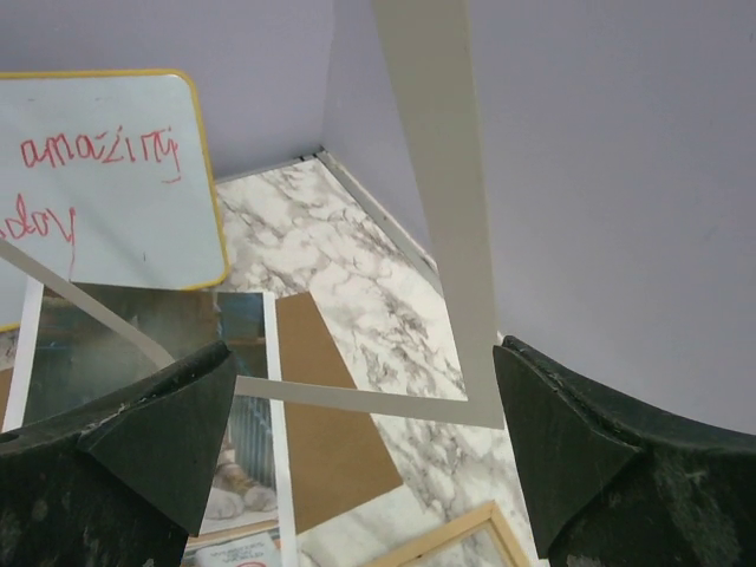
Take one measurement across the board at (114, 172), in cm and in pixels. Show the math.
Real size ≈ 25.6 cm
Endpoints: (114, 71), (114, 284)
Size in pixels = 284 − 71 = 213 px
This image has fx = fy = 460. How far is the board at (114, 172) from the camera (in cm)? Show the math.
Depth = focal length × real size ÷ size in pixels = 460 × 25.6 ÷ 213 = 55.3 cm
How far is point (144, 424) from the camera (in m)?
0.096
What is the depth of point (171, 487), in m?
0.108
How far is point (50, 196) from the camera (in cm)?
53.6
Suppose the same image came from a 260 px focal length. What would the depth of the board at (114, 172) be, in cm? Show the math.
Depth = focal length × real size ÷ size in pixels = 260 × 25.6 ÷ 213 = 31.2 cm
